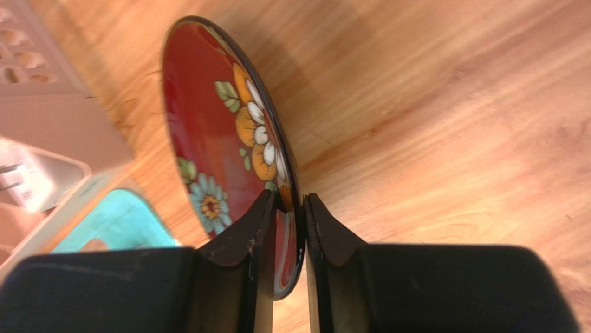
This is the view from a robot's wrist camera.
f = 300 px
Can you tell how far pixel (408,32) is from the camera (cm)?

16.0 cm or so.

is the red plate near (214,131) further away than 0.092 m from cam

yes

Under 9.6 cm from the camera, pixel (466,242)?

no

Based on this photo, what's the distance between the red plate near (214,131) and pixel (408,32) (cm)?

I'd say 12.3 cm.

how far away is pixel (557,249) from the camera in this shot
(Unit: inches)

Around 6.5 in.

